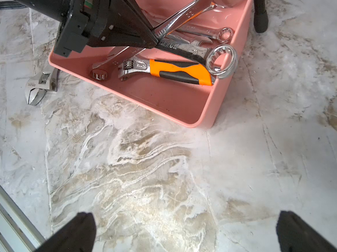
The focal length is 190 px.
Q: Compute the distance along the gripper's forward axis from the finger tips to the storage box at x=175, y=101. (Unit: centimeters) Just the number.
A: 19.4
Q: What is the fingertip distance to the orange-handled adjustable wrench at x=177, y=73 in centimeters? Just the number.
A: 20.5
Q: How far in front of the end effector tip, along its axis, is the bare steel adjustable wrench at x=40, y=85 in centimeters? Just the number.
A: 27.7
